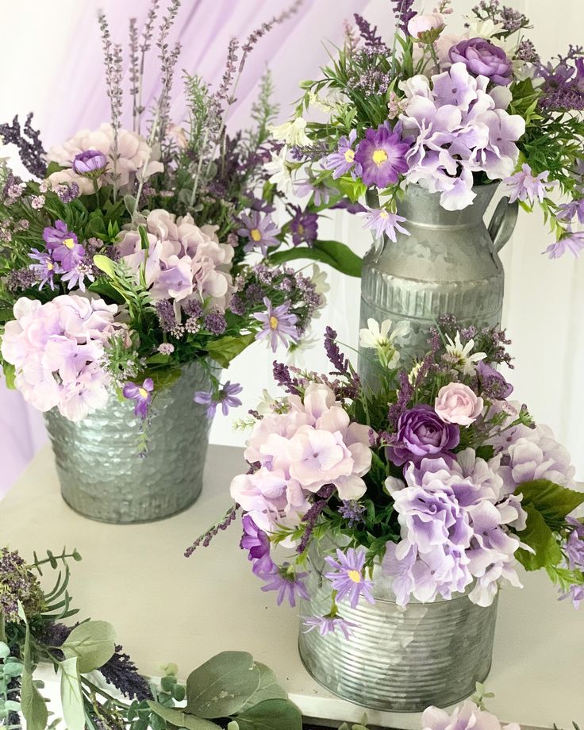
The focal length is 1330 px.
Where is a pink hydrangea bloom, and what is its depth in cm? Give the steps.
Position in the image: (302, 459)
Endpoints: (247, 512), (347, 415)
Apparent span = √((347 − 247)² + (512 − 415)²) = 139 px
Actual span ≈ 10.3 cm
Depth = focal length × actual span ÷ apparent span = 1330 × 10.3 ÷ 139 = 98.6 cm
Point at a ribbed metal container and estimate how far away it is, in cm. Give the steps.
Position in the image: (436, 267)
Endpoints: (359, 369), (503, 197)
Apparent span = √((503 − 359)² + (369 − 197)²) = 224 px
Actual span ≈ 19.7 cm
Depth = focal length × actual span ÷ apparent span = 1330 × 19.7 ÷ 224 = 117.0 cm
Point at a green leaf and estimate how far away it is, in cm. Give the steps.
Position in the image: (222, 685)
Endpoints: (187, 709), (253, 662)
Apparent span = √((253 − 187)² + (709 − 662)²) = 81 px
Actual span ≈ 6.5 cm
Depth = focal length × actual span ÷ apparent span = 1330 × 6.5 ÷ 81 = 106.7 cm
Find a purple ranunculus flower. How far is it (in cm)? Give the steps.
Position in the image: (421, 436)
Endpoints: (386, 449), (455, 424)
Apparent span = √((455 − 386)² + (449 − 424)²) = 73 px
Actual span ≈ 5.4 cm
Depth = focal length × actual span ÷ apparent span = 1330 × 5.4 ÷ 73 = 98.4 cm
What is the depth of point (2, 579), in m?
1.096
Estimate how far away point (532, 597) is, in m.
1.222
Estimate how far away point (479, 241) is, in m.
1.178
